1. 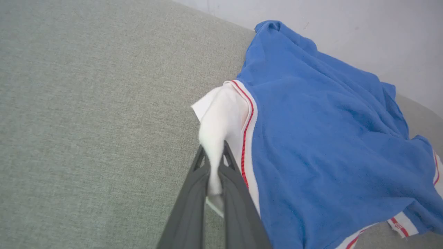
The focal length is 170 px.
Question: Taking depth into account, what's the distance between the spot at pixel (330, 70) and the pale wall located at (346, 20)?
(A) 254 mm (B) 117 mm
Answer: A

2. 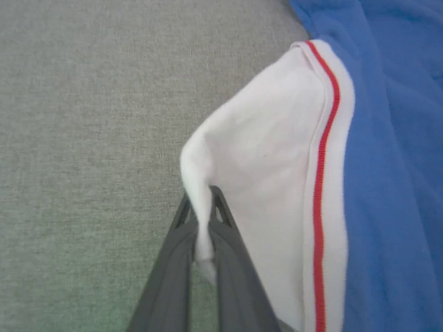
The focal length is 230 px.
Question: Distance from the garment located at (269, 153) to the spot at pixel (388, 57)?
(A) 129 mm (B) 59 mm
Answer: A

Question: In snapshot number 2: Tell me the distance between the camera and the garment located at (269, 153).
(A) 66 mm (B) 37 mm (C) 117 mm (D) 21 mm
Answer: C

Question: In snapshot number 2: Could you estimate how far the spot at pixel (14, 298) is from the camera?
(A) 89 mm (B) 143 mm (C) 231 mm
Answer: A

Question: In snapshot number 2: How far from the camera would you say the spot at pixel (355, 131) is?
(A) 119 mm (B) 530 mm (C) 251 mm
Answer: A

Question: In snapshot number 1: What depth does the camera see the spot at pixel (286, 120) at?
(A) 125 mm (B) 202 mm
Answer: B

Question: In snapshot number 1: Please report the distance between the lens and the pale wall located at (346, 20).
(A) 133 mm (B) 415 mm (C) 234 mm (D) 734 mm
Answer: B

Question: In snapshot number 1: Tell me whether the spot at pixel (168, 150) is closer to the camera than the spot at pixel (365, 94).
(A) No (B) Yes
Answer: B

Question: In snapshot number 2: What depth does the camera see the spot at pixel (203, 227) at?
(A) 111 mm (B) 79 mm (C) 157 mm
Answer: B

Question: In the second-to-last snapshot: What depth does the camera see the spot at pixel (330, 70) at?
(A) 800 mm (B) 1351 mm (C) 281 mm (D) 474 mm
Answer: C

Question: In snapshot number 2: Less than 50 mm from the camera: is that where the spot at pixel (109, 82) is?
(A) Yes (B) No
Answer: B

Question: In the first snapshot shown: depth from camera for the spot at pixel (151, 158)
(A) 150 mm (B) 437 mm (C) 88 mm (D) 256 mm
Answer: A

